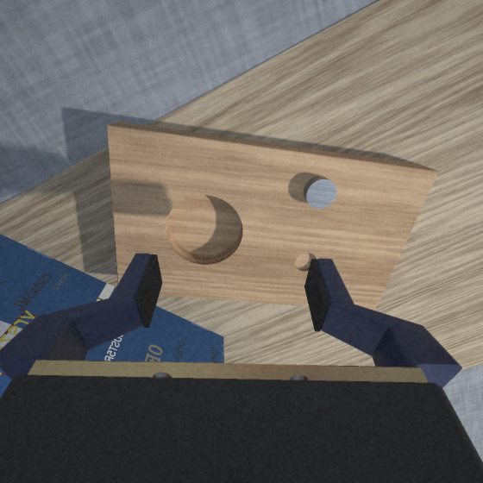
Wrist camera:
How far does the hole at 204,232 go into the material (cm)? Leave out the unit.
1.1
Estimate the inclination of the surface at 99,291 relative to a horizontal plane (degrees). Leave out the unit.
90
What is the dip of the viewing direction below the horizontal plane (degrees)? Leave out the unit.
62
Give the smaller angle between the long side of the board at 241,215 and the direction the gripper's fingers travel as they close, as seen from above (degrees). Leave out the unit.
6
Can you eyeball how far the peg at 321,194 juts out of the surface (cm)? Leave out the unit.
0.6
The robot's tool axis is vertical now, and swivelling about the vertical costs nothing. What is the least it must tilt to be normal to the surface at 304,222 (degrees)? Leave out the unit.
0
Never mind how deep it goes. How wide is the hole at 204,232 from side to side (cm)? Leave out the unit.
4.4
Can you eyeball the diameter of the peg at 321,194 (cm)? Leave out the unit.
1.6
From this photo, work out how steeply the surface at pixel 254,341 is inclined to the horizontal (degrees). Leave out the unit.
0
